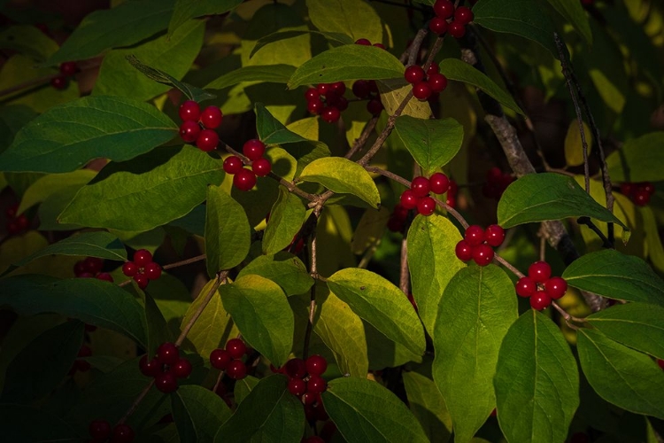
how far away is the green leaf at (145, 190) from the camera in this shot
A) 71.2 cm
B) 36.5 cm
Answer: B
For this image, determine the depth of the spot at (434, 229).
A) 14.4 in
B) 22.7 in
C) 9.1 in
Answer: A
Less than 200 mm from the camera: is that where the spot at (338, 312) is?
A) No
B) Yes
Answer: A
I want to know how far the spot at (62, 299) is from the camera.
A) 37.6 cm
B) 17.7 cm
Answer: A
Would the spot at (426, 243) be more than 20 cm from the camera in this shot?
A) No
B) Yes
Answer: B
